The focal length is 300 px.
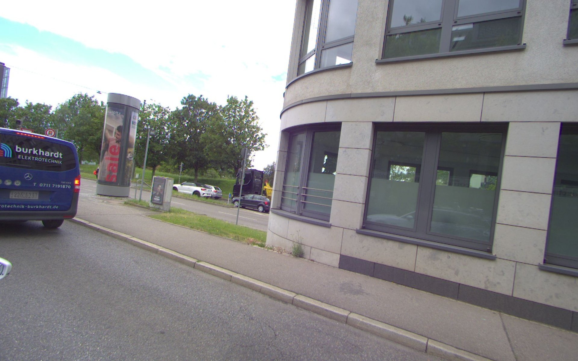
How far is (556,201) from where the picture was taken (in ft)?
14.3

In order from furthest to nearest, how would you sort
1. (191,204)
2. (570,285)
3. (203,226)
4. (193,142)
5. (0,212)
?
1. (193,142)
2. (191,204)
3. (203,226)
4. (0,212)
5. (570,285)

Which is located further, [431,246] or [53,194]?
[53,194]

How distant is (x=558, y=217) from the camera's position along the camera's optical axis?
434cm

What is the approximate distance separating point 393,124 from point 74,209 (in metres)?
6.50

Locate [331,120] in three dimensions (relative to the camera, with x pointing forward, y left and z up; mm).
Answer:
(6042, -842, 1326)

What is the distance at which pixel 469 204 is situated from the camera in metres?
4.93

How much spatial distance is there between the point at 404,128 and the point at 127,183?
1390 centimetres

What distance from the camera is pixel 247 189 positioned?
3016 centimetres

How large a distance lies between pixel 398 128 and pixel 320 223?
2.29 m

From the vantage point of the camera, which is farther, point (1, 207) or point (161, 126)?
point (161, 126)

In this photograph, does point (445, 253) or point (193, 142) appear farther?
point (193, 142)

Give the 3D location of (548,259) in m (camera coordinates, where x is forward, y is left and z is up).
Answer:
(4.30, -3.74, -0.99)

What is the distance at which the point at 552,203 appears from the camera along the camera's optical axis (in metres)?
4.20

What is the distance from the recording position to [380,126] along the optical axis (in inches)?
223

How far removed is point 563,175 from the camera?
4282 millimetres

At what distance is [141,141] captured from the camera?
37407 mm

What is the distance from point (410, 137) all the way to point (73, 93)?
67.3m

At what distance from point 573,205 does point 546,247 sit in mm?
722

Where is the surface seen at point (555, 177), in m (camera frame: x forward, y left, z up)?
(4.22, -3.77, 0.15)

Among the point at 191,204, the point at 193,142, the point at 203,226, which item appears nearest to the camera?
the point at 203,226

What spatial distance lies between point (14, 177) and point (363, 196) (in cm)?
619

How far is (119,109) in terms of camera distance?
14.3 m
